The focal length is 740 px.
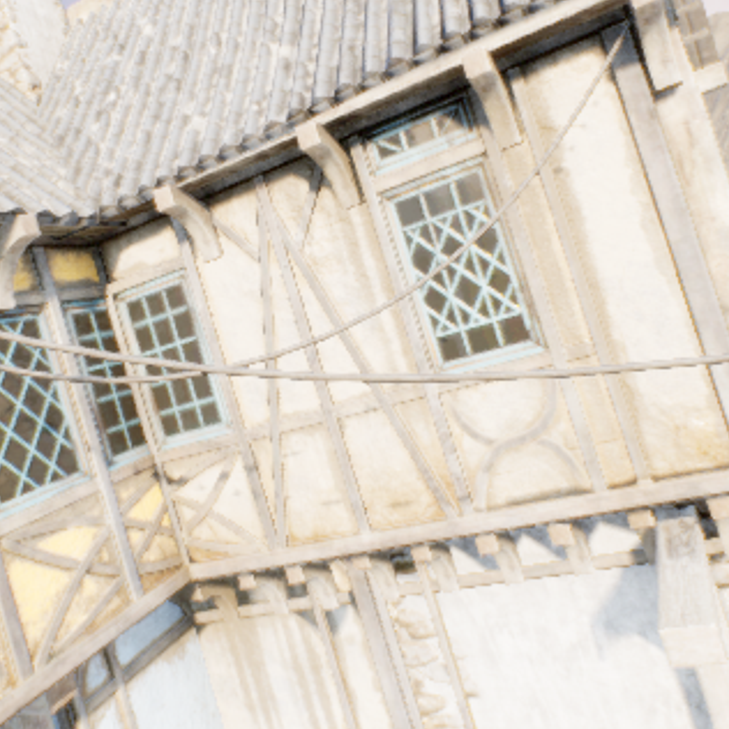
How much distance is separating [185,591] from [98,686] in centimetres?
125

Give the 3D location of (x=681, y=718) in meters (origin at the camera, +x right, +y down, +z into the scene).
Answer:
(2.21, 2.47, 5.56)

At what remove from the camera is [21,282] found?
5.22 meters

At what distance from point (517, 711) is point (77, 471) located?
3806mm

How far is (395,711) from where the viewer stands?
632 centimetres

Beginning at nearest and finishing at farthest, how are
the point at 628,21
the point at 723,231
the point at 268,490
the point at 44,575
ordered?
the point at 628,21 → the point at 723,231 → the point at 44,575 → the point at 268,490

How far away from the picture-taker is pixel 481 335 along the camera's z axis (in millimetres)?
4995

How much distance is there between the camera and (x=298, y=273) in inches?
212

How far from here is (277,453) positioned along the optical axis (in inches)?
223

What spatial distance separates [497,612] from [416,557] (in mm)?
844

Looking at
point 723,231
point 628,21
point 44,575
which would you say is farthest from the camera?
point 44,575

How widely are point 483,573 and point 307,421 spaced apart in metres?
1.80

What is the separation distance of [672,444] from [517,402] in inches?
37.4

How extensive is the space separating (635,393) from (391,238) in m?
1.87

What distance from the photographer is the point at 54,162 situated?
598 cm

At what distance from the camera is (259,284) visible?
5514mm

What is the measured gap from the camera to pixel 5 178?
5.15m

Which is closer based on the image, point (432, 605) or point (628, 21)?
point (628, 21)

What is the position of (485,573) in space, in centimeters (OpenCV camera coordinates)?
(91, 157, 586)

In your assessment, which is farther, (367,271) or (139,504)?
(139,504)

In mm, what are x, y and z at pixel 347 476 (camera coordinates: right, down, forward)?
(-140, 796, 5470)

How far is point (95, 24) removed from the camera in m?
7.64

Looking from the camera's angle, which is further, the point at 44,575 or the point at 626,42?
the point at 44,575
